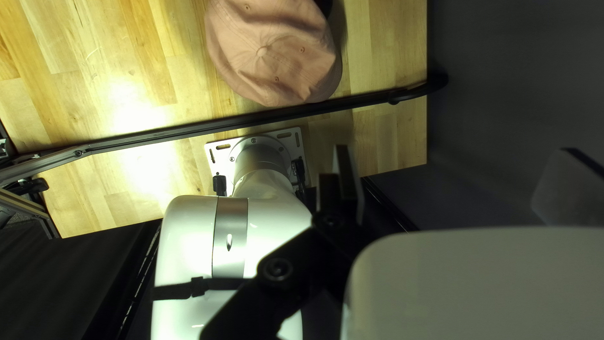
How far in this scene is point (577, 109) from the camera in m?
0.388

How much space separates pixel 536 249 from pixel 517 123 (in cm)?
49.2

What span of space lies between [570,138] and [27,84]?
2.662ft

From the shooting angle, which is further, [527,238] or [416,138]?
[416,138]

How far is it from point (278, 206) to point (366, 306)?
0.324 m

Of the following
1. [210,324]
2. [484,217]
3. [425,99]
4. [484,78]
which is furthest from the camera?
[425,99]

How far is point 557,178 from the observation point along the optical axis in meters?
0.133

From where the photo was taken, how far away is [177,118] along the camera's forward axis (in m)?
0.618

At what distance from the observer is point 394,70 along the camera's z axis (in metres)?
0.652

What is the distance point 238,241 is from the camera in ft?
1.207

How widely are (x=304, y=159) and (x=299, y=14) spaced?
293 millimetres

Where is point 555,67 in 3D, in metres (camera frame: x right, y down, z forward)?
(0.308, -0.129, 0.403)

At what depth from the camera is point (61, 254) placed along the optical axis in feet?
4.214

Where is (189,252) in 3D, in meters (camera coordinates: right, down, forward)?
(-0.120, 0.085, 0.355)

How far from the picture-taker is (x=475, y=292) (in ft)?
0.208

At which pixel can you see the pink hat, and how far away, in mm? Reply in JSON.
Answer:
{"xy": [273, 52], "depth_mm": 467}

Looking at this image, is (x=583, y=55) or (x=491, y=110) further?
(x=491, y=110)

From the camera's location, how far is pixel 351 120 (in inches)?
26.35
